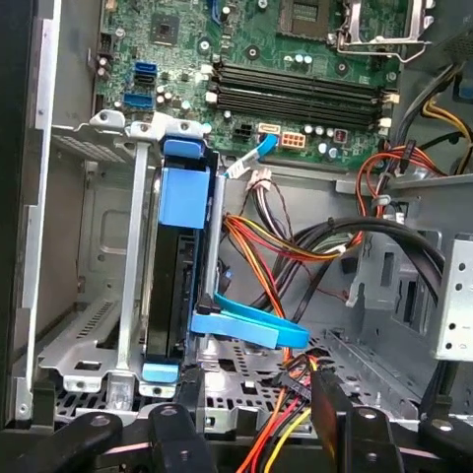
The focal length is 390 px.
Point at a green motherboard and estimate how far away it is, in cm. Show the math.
Position in the image: (205, 46)
Edge pixels: (99, 54), (383, 90)
Size in the image = √((383 - 99)² + (90 - 54)²) = 286 px
Actual size ≈ 22.9 cm
Depth = focal length · actual size / size in the image = 390 · 22.9 / 286 = 31.2 cm
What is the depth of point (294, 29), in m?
0.32
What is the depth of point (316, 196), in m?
0.34
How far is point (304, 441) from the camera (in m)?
0.18
